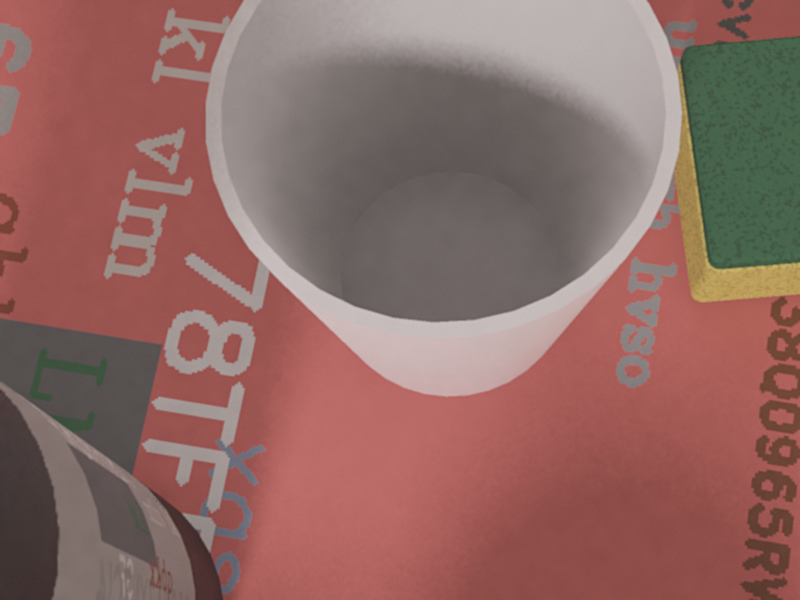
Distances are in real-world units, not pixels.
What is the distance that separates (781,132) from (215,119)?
14.9 centimetres

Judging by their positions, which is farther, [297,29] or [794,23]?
[794,23]

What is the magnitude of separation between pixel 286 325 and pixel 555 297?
0.13 m

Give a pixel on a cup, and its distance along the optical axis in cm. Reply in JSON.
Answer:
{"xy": [443, 167], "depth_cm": 38.4}

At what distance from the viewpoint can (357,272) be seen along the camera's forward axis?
380mm

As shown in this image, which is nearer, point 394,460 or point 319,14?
point 319,14

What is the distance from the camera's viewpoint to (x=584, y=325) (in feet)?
1.24

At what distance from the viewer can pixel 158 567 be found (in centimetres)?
28.7

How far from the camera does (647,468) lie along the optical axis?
36.6 cm

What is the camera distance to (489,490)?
36.6 cm

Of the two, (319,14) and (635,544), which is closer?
(319,14)

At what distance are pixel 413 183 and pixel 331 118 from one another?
0.176 feet

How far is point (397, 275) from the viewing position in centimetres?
37.9

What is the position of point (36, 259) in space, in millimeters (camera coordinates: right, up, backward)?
(-99, 11, -389)

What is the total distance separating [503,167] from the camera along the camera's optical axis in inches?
14.82

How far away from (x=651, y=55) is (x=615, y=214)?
0.04 m

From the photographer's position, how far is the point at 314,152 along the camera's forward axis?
1.111 ft

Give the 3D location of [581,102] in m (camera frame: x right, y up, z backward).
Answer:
(0.041, 0.044, -0.322)
